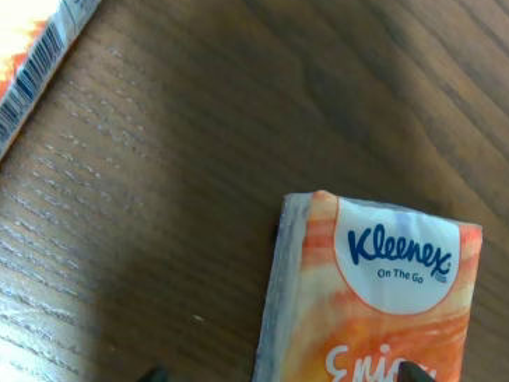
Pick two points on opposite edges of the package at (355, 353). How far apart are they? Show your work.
Physical size ≈ 5.2 cm
Endpoints: (261, 337), (459, 371)
Size in pixels = √((459 - 261)² + (371 - 337)²) = 201 px
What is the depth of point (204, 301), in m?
0.123
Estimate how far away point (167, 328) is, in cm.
11.9
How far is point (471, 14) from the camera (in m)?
0.152
